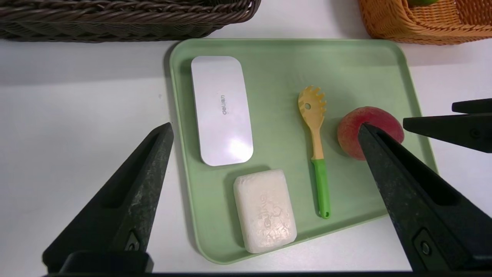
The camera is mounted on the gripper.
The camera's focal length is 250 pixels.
Operator: In the real world, how long is the smooth white case at 219,87, in cm?
Robot: 13.0 centimeters
